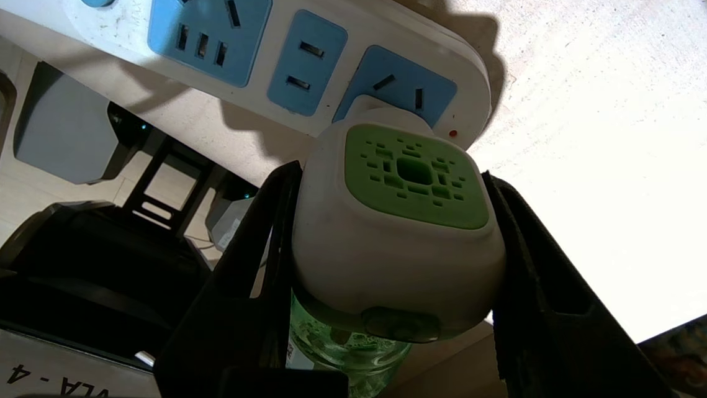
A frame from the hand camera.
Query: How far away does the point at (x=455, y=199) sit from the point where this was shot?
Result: About 9.0 cm.
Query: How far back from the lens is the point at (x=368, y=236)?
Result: About 7.8 cm.
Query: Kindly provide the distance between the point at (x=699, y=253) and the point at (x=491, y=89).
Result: About 18.5 cm.
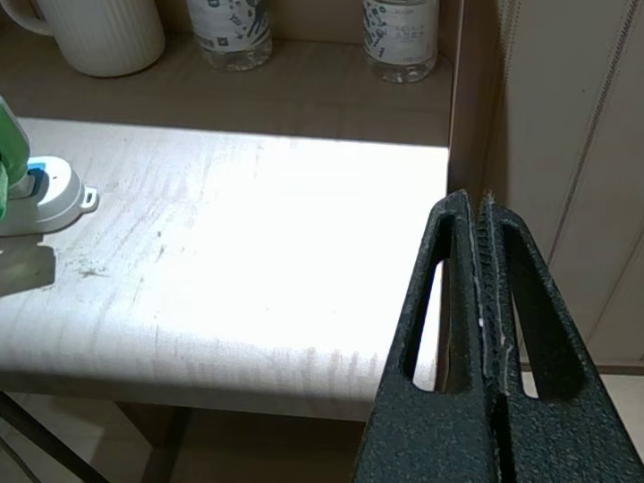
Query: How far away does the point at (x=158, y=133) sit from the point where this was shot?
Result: About 53.6 cm.
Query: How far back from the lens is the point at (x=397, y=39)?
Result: About 52.4 cm.
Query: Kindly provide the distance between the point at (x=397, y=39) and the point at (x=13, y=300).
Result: About 36.8 cm.
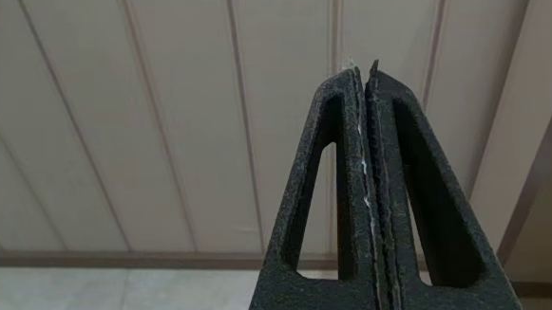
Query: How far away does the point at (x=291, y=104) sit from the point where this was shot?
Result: About 83.2 cm.
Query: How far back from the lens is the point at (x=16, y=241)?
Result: About 125.4 cm.
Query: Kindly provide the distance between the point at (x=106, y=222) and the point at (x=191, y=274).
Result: About 21.7 cm.
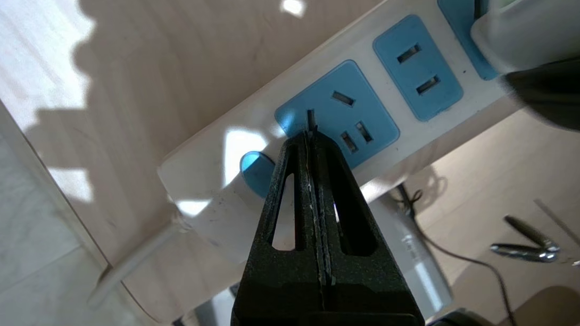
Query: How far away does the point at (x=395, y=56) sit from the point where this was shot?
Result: About 12.5 cm.
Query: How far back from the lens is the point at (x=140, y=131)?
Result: About 15.2 cm.
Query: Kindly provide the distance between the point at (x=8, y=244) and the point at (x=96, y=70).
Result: About 91.2 cm.
